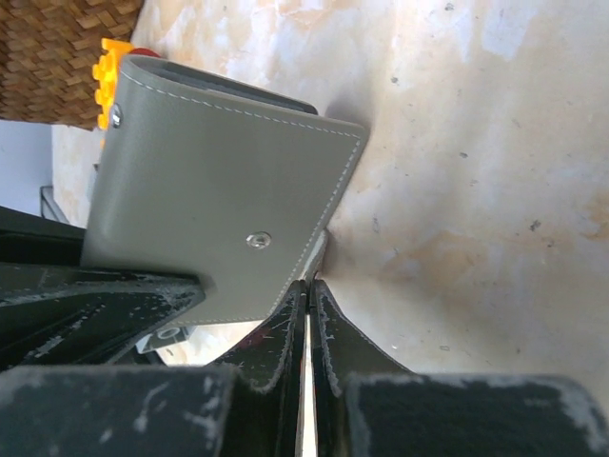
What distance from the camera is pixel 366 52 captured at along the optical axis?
14.3cm

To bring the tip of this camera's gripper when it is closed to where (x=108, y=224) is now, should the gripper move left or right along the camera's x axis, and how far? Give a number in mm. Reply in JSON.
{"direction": "left", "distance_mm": 64}

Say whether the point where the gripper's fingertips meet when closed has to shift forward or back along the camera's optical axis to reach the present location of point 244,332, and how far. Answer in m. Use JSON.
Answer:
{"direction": "forward", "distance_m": 0.073}

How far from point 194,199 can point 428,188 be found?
0.247 ft

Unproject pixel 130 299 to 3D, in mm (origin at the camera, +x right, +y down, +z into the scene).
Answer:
(-59, 24, 143)

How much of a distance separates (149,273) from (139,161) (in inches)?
1.78

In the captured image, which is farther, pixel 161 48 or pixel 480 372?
pixel 161 48

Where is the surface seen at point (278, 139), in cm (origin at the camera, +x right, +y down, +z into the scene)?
(-0.8, -2.8, 13.0)

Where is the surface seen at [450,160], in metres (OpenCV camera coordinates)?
(0.044, -0.021, 0.123)

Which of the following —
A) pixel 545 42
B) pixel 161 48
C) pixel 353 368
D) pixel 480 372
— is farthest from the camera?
pixel 161 48

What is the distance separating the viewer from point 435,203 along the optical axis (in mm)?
128

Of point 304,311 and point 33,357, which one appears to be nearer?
point 304,311

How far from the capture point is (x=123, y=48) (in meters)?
0.263

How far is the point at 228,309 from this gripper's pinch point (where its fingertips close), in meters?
0.048

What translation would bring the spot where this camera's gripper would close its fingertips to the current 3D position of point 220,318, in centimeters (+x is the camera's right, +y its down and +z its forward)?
(-3.9, 1.8, 3.2)

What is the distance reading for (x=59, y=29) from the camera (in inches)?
10.86

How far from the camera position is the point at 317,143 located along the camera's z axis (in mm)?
135

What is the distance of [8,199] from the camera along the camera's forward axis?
0.586 meters

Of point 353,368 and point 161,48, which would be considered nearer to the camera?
point 353,368

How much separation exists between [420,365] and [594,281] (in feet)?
0.202

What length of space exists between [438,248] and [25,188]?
2.100 ft

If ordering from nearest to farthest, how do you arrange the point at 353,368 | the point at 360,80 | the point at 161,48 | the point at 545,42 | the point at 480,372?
the point at 353,368, the point at 545,42, the point at 480,372, the point at 360,80, the point at 161,48

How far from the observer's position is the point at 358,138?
141mm

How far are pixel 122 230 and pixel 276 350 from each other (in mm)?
76

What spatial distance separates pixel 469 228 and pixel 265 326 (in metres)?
0.066

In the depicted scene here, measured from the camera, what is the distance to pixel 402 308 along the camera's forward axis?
14.2 centimetres

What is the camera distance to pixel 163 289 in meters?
0.148
